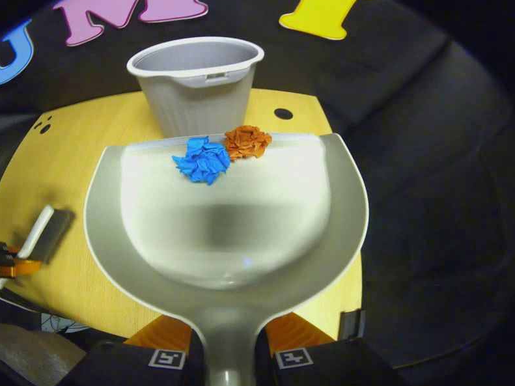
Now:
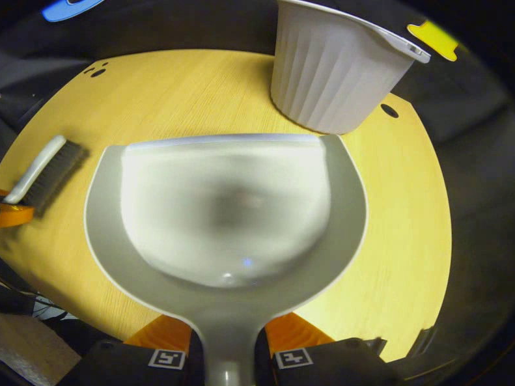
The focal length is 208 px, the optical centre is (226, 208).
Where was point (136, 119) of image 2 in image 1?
[78, 171]
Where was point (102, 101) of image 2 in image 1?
[55, 156]
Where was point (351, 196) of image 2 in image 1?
moved
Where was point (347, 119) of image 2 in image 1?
hidden
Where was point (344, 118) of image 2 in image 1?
hidden
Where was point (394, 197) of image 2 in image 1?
hidden
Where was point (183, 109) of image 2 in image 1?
hidden
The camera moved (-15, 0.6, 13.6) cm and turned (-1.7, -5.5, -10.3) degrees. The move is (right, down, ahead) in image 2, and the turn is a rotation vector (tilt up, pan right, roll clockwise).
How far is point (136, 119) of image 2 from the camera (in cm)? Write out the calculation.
In image 1: (78, 171)
Lens distortion: too large to triangulate
Depth ≈ 34.7 cm
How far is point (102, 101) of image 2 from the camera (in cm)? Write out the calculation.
In image 1: (55, 156)
Lens distortion: too large to triangulate
Depth ≈ 37.9 cm
